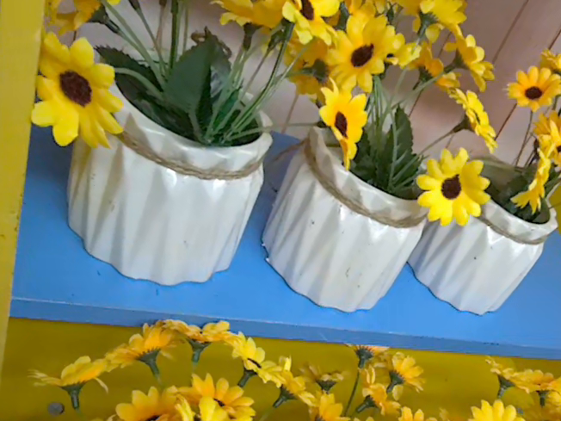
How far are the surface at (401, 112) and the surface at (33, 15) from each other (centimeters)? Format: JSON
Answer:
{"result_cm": 19.2}
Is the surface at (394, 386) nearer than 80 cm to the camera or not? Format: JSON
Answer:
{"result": true}
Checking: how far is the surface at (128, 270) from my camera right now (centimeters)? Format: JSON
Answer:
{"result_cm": 31.6}
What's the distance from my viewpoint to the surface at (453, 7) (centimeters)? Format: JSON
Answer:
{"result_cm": 32.0}
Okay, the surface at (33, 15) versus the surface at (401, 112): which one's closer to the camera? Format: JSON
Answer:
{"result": "surface at (33, 15)"}
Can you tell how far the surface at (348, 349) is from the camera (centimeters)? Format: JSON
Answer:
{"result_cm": 36.7}
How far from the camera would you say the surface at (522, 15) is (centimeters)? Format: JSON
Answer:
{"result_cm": 65.2}
